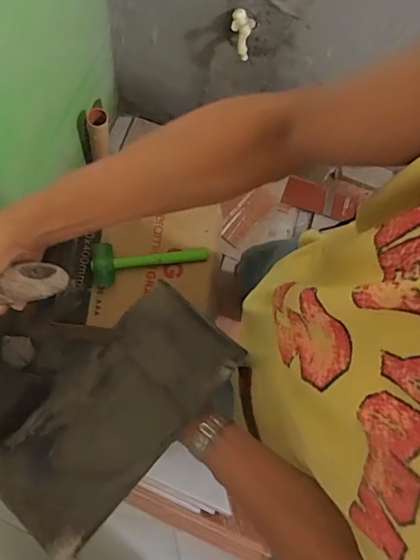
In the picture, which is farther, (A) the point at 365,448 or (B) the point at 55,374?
(B) the point at 55,374

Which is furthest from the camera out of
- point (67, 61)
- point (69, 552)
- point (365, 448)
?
point (67, 61)

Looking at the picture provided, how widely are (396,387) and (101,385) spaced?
32.7 centimetres

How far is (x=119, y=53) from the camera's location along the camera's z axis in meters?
1.26

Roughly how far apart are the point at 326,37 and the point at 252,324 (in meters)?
0.70

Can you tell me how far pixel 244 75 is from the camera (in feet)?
3.91

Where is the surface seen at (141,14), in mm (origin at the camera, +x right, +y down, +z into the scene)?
(-185, -699, 1132)

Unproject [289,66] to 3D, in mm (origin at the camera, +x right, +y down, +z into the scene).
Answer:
(185, -527, 1121)

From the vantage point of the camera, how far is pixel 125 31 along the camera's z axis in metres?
1.19

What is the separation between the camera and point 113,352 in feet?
1.74

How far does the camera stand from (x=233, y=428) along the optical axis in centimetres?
52.4

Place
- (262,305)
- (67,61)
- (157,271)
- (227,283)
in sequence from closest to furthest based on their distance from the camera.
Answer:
(262,305), (67,61), (157,271), (227,283)

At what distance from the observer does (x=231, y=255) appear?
151.7cm

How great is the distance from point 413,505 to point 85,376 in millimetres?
355

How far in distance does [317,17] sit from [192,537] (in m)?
1.10

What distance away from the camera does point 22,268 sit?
387 mm

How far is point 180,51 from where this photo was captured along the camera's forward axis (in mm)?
1202

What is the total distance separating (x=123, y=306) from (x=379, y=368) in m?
0.93

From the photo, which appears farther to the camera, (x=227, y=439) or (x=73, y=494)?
(x=227, y=439)

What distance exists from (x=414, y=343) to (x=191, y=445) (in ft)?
1.09

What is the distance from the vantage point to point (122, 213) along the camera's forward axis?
1.303 ft

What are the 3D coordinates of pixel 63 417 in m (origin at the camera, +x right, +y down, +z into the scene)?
(-0.168, 0.155, 0.492)

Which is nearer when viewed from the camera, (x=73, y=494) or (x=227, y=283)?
(x=73, y=494)
